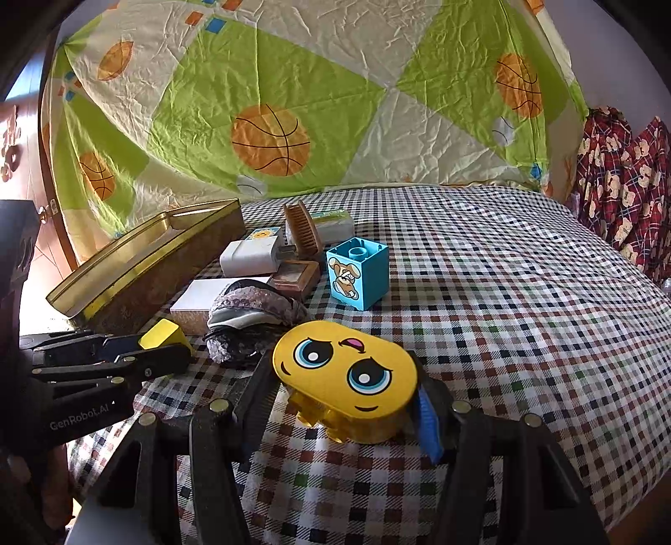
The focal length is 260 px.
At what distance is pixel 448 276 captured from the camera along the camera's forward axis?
0.209 meters

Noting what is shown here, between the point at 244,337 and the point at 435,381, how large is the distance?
0.097 m

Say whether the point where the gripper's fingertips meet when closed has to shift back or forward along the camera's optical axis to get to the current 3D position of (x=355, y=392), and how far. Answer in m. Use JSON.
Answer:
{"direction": "back", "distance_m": 0.041}

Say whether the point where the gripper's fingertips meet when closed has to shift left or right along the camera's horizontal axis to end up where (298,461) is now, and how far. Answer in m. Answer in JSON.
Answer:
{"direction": "left", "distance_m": 0.019}

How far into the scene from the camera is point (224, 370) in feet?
0.475

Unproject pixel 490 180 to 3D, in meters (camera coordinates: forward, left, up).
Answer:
(0.445, -0.325, 0.231)

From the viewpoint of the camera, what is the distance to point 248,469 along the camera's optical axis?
91 mm

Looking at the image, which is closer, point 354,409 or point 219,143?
point 354,409

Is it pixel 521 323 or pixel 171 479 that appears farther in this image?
pixel 521 323

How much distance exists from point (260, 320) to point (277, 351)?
0.75 inches

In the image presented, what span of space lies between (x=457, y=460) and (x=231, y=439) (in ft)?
0.214

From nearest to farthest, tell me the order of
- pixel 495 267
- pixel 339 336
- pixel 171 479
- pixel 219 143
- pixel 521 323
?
pixel 171 479, pixel 339 336, pixel 521 323, pixel 495 267, pixel 219 143

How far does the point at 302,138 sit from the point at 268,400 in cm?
46.4

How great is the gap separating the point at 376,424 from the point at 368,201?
0.386 m

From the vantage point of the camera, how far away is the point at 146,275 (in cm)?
19.4

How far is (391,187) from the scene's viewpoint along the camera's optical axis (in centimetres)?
48.8

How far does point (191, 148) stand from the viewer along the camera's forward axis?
416 millimetres

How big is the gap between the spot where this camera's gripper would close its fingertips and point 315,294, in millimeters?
83

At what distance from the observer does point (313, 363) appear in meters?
0.100

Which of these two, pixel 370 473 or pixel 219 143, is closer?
pixel 370 473

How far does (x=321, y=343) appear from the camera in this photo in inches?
4.25

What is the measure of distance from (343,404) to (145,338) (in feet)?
0.471

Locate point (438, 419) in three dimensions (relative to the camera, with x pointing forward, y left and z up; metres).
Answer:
(0.069, -0.032, -0.041)

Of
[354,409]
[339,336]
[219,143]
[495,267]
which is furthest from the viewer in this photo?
[219,143]

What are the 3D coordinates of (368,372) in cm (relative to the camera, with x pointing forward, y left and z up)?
(9.4, -1.1, -3.2)

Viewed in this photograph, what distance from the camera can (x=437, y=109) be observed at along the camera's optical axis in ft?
1.244

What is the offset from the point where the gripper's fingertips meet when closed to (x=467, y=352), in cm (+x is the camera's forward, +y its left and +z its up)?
(0.8, -7.6, -0.2)
